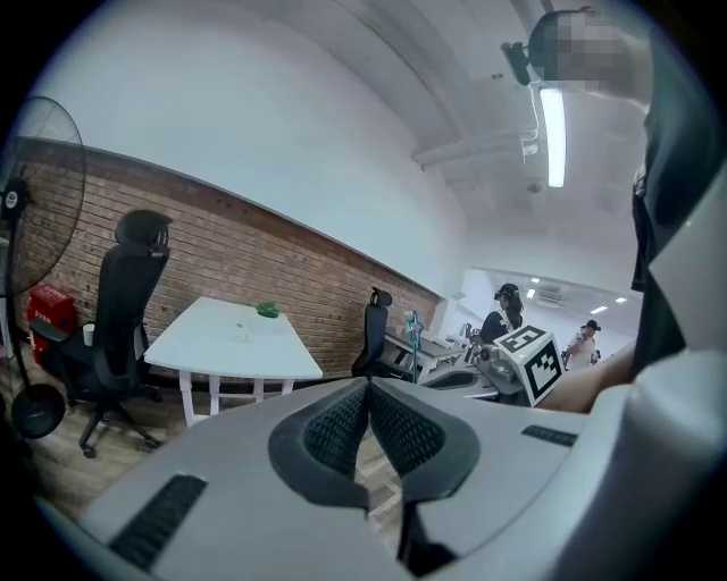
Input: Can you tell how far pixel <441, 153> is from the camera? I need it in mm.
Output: ~1485 millimetres
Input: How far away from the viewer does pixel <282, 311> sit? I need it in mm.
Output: ~1269 millimetres
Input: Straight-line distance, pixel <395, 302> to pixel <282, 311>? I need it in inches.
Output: ~53.8 inches
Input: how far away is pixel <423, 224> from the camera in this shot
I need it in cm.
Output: ~198.5 centimetres
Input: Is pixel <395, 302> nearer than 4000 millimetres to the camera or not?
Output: Yep
